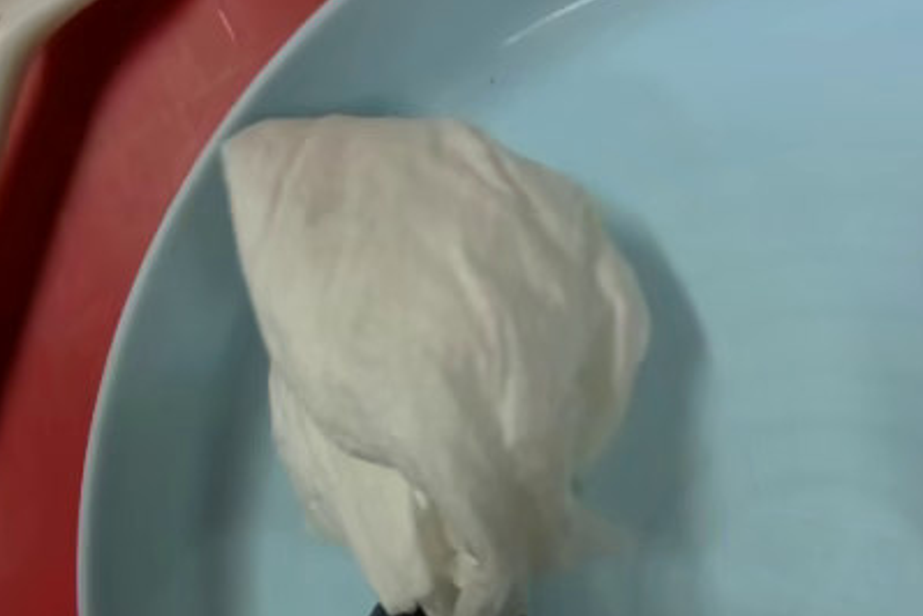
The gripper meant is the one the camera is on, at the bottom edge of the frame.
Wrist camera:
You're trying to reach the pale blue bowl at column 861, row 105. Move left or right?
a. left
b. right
b.
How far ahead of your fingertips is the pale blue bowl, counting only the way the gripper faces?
2.0 cm
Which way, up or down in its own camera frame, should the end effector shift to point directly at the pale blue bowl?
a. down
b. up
b.
